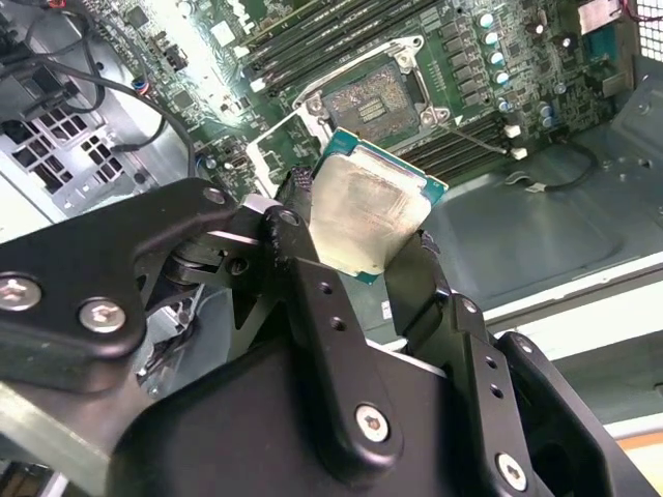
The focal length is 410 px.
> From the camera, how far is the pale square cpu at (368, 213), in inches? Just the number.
5.7
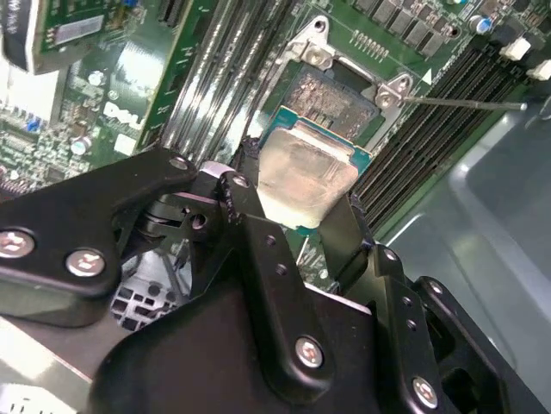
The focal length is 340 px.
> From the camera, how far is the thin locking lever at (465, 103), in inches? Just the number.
7.4
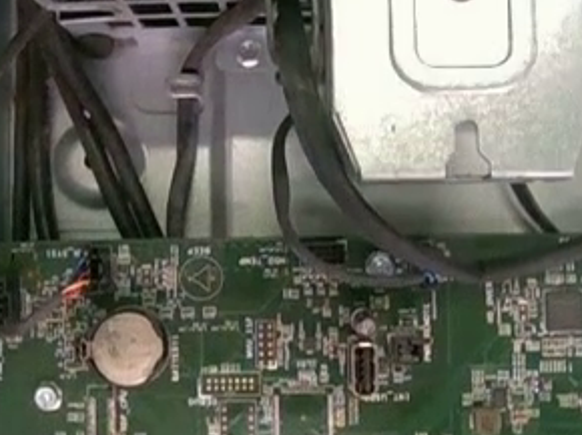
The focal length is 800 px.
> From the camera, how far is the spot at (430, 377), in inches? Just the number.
8.9
